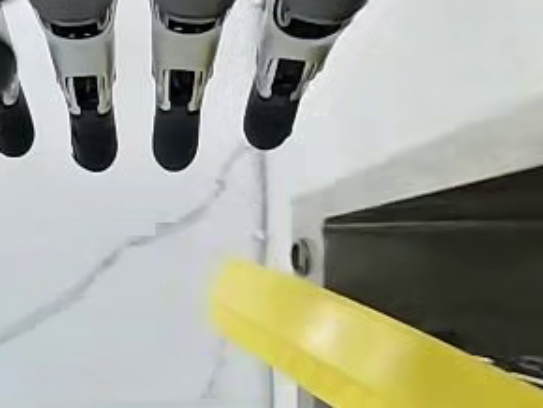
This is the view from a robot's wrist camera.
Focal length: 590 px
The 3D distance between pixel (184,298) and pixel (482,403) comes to 39 cm.
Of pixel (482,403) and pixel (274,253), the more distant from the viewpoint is pixel (274,253).
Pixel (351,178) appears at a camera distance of 45 cm.
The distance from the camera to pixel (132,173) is 56 cm.
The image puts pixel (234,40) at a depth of 59 cm.
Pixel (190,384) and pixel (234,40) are 34 cm apart.
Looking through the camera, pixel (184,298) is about 56 cm away.
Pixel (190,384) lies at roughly 55 cm from the camera.
